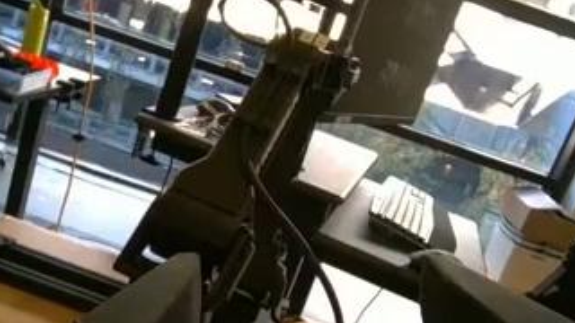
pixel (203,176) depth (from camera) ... 50.3 centimeters
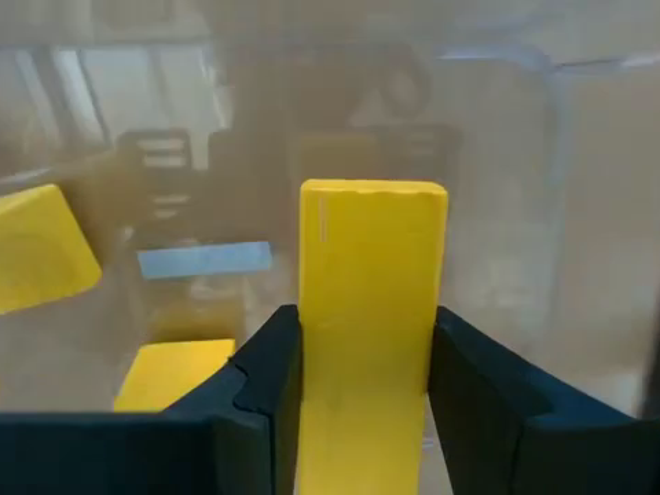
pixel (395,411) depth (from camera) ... 9.7 centimeters
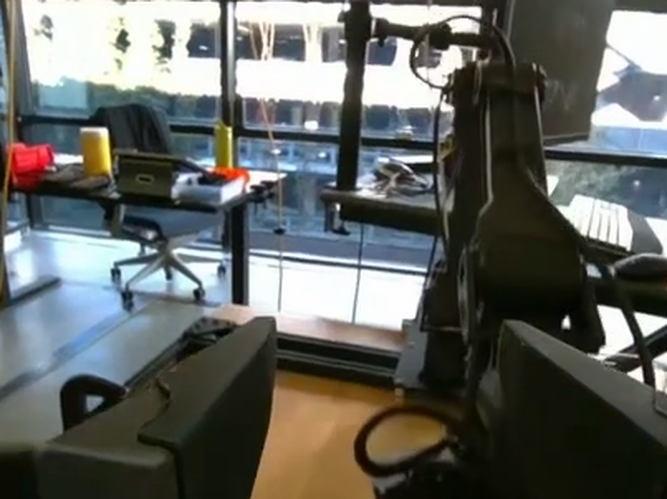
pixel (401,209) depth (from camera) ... 114.0 centimeters
